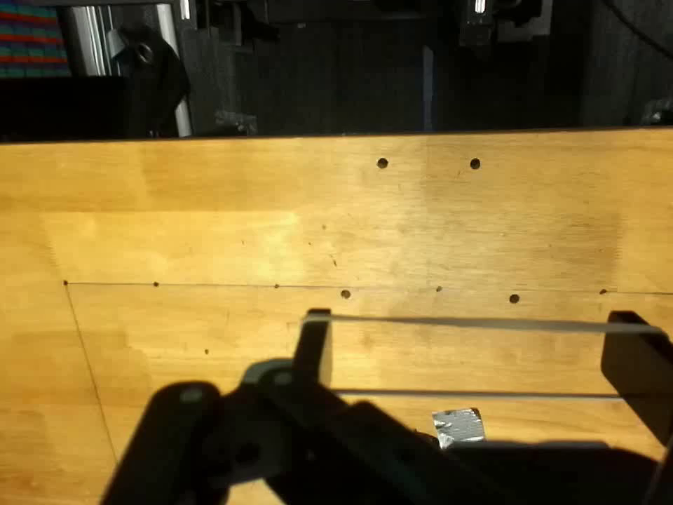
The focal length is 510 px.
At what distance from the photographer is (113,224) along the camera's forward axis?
522 mm

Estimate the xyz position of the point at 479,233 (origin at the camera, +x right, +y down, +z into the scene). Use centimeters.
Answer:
(12.7, -1.6, 44.9)

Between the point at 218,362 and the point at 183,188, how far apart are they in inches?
7.42

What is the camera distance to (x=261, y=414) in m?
0.111

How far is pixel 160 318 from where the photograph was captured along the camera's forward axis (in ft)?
1.805

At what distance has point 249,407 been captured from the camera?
0.371 feet

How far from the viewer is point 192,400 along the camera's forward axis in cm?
10.7

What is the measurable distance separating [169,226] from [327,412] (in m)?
0.446

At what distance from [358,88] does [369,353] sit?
0.845 m

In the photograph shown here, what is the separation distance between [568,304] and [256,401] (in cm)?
41.1

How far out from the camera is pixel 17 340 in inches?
23.54

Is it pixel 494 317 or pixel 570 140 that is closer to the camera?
pixel 570 140

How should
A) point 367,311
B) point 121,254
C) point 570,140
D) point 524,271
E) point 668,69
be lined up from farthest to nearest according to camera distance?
point 668,69 → point 121,254 → point 367,311 → point 524,271 → point 570,140

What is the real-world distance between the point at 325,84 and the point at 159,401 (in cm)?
118.8

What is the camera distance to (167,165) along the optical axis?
1.606ft

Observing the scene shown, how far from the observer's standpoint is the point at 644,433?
0.482m

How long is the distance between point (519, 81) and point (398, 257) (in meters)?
0.837

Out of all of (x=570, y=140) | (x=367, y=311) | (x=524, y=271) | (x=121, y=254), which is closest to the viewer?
(x=570, y=140)

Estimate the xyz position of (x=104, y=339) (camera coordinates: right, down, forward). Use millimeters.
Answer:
(-249, 94, 573)

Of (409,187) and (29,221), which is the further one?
(29,221)

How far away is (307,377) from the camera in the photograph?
0.117 metres

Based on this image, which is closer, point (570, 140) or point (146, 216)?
point (570, 140)

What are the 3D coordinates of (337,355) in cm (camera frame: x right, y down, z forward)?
(0.1, 10.5, 52.3)
